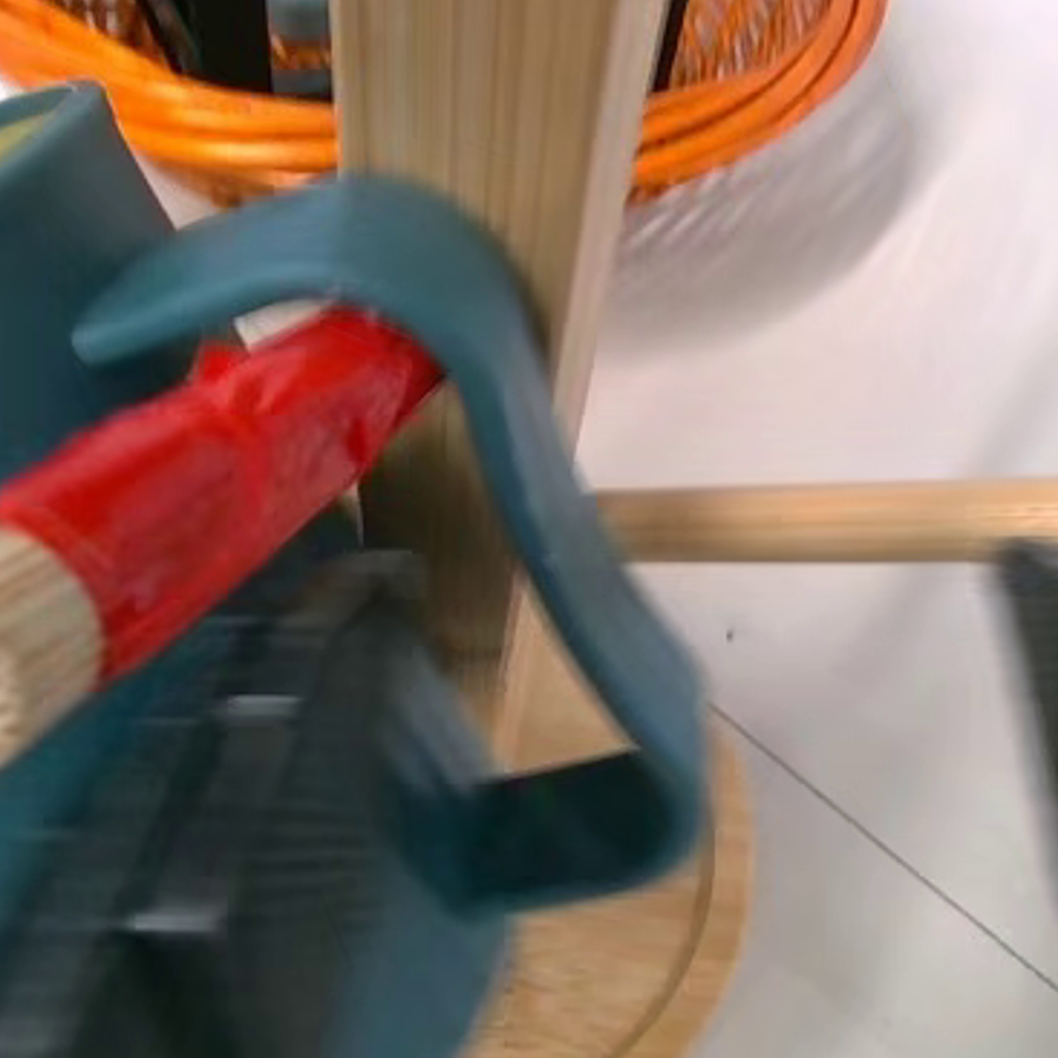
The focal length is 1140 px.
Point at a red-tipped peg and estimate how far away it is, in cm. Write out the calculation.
Pixel: (223, 465)
Endpoints: (73, 440), (193, 620)
Span in the image = sqrt((193 - 73)^2 + (620 - 440)^2) = 216 px
Physical span: about 1.3 cm
Depth = focal length * physical span / span in the image = 1140 * 1.3 / 216 = 6.9 cm
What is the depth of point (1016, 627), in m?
0.097
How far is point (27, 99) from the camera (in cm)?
9.1
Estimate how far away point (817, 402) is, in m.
0.297
